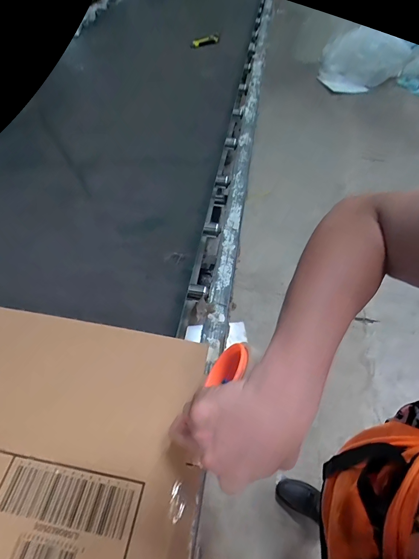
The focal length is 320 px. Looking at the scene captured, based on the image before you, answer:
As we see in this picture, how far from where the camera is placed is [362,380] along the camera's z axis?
143.6cm

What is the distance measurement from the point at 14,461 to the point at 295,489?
1062 millimetres

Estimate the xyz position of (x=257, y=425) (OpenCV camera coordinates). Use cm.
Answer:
(3.9, 11.8, 25.8)

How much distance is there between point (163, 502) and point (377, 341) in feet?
4.83

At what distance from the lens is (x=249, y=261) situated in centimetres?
176.0

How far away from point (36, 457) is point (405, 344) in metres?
1.59

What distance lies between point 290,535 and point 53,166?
4.507 feet

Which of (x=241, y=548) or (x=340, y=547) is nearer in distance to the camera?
(x=340, y=547)

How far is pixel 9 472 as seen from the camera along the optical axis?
1.156 ft

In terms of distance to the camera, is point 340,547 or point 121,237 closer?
point 340,547

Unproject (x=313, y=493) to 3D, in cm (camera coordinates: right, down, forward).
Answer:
(36.0, 74.3, 109.9)

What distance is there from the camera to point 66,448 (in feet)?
1.20

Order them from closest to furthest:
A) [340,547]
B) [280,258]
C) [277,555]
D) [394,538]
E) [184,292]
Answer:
1. [394,538]
2. [340,547]
3. [184,292]
4. [277,555]
5. [280,258]

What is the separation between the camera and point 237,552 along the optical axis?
102.5 cm

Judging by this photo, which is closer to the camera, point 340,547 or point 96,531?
point 96,531

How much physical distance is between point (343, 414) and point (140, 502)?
138.6 centimetres

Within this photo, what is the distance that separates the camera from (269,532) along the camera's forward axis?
1.03 metres

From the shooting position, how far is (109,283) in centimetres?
70.1

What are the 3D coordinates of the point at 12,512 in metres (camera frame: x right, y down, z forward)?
(-0.206, 0.244, 0.332)

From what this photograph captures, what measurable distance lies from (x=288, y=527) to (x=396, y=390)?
72.4cm

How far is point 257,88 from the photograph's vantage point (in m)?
1.24

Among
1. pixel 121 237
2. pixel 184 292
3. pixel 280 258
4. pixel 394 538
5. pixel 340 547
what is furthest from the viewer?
pixel 280 258

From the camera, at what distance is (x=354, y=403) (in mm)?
1455
